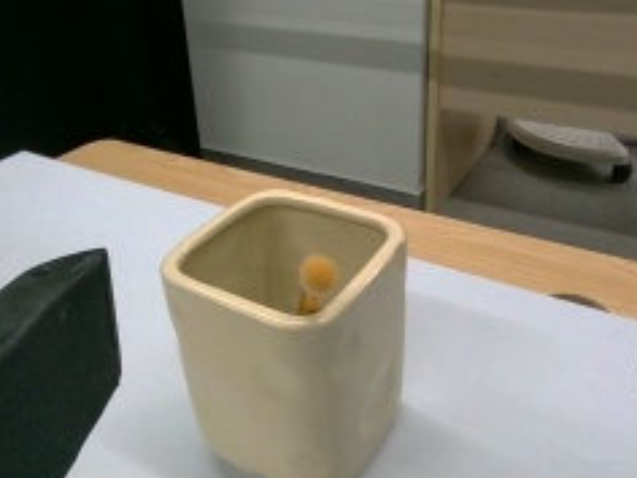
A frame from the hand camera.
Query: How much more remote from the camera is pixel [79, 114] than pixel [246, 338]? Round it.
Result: 1.3 m.
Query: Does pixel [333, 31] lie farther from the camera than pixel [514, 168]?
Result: No.
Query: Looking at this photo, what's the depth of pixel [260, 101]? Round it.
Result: 1.7 m.
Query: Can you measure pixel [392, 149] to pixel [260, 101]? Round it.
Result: 0.4 m.
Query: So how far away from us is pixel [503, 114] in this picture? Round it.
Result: 1.4 m.
